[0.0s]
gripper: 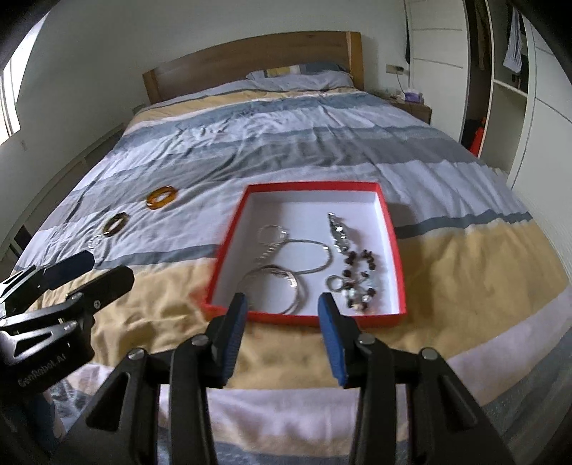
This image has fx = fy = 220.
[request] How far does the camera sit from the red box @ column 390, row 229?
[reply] Depth: 24.6 centimetres.
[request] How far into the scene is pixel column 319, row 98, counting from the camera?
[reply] 98.3 centimetres, roughly.
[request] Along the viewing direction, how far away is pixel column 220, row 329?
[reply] I'd estimate 8.4 centimetres.
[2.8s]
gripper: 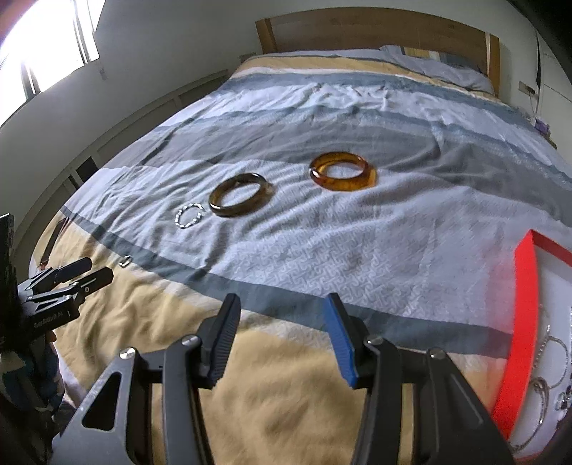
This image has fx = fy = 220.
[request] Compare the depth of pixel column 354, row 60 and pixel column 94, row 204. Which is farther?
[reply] Pixel column 354, row 60 is further away.
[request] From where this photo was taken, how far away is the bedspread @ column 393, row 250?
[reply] That's 17.4 centimetres.
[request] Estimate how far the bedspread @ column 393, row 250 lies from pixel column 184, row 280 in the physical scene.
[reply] About 19.5 centimetres, straight-line.
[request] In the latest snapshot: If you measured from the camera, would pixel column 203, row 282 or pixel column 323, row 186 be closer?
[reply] pixel column 203, row 282
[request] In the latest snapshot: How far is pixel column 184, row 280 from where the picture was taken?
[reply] Approximately 19.6 centimetres.
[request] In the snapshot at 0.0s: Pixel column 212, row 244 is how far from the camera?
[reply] Roughly 31.2 centimetres.
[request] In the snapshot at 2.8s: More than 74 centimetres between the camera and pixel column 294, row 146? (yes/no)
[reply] No
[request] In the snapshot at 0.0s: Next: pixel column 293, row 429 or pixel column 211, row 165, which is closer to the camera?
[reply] Pretty sure it's pixel column 293, row 429.
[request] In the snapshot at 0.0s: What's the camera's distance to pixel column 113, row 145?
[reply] Somewhere near 151.0 centimetres.
